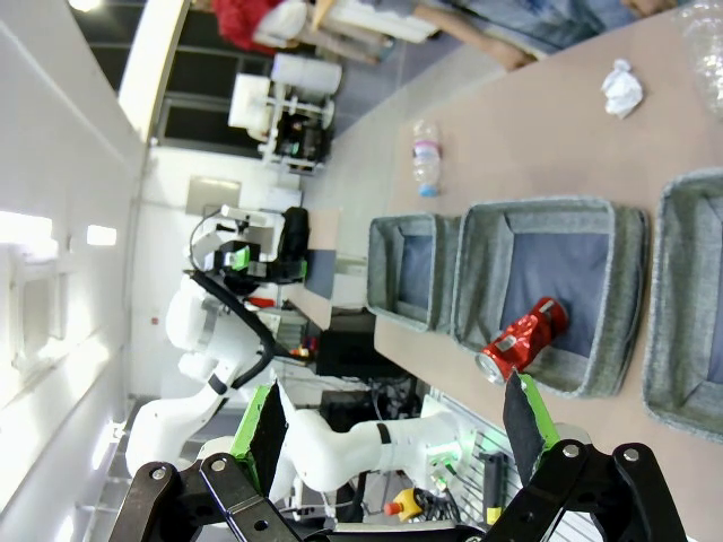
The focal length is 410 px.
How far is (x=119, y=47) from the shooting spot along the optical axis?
3642mm

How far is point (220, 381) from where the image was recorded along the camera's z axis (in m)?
0.773

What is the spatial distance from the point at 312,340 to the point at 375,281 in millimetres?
1123

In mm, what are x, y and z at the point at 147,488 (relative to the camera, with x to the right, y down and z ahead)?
(-52, 52, 84)

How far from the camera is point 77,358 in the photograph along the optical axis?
3.006 meters

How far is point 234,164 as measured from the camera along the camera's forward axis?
5.268 metres

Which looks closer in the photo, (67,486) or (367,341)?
(367,341)

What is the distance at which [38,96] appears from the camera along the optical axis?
73.89 inches

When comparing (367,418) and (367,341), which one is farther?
(367,418)

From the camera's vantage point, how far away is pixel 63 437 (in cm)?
256.0

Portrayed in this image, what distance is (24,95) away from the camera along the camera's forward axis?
5.528ft

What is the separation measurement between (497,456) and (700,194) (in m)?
0.651

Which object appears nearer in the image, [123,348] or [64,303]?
[64,303]

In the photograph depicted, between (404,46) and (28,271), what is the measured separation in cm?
340.1

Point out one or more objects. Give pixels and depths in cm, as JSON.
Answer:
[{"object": "dented red can", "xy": [522, 340], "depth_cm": 47.5}]

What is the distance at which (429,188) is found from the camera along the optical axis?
0.841m

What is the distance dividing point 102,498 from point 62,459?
860 mm

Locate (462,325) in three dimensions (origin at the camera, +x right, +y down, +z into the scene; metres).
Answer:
(0.163, 0.073, 0.636)
